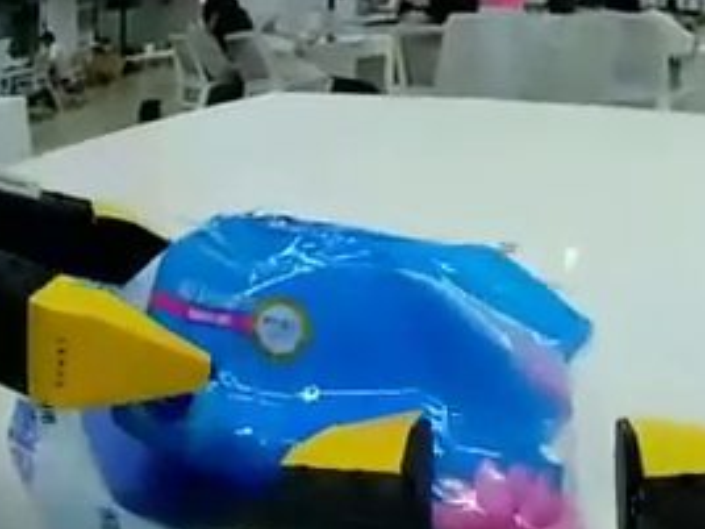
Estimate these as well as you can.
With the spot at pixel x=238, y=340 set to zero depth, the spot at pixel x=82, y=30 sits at 5.192 metres.
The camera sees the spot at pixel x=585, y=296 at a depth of 0.268 metres.
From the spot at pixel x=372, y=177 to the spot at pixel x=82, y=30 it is 6.241 metres.
